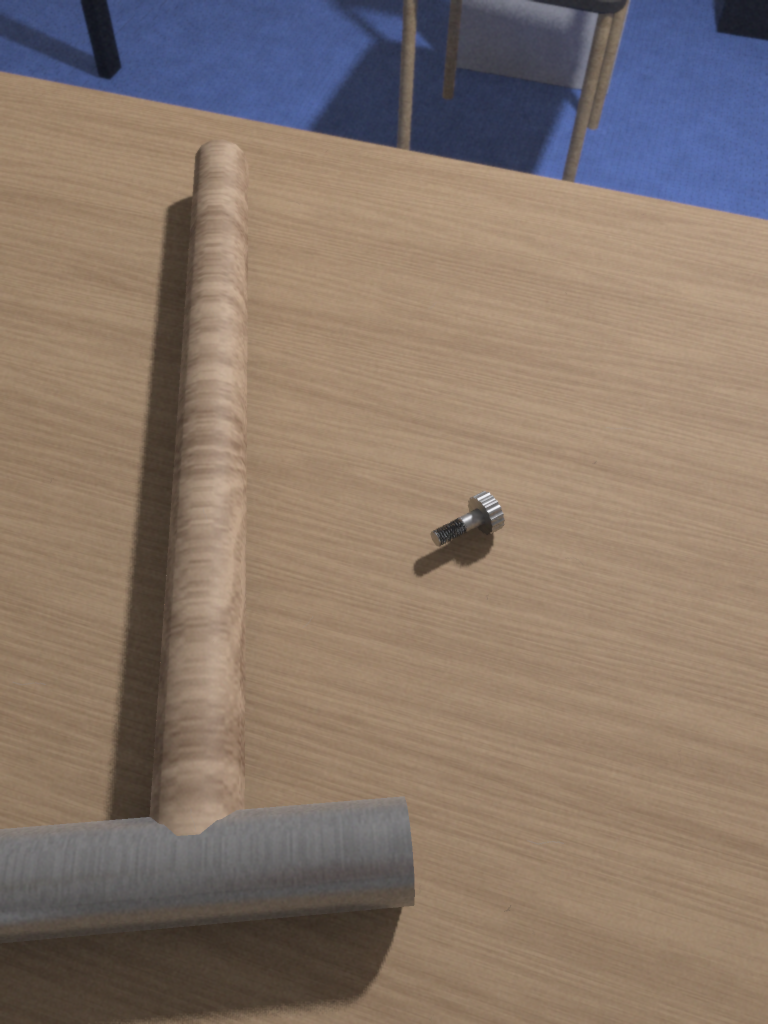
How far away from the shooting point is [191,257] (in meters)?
0.347

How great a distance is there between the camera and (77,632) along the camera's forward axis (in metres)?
0.270

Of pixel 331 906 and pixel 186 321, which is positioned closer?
pixel 331 906

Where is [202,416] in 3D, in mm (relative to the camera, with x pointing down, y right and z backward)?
(-33, -62, -291)

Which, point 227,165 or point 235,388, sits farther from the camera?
point 227,165

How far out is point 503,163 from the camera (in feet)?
6.680

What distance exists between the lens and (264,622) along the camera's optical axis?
0.900ft

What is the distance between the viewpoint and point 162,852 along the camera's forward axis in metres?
0.208

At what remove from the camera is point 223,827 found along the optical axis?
21.3 centimetres

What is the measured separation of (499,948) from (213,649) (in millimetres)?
110

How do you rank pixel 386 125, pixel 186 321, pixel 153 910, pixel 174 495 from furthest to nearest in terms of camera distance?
pixel 386 125 → pixel 186 321 → pixel 174 495 → pixel 153 910

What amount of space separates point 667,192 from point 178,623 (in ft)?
6.686

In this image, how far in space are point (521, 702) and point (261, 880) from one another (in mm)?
95

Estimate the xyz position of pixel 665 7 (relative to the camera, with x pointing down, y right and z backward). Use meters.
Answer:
(-1.501, 0.838, -2.532)

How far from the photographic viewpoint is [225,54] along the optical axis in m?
2.298

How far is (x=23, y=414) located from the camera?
1.059 feet
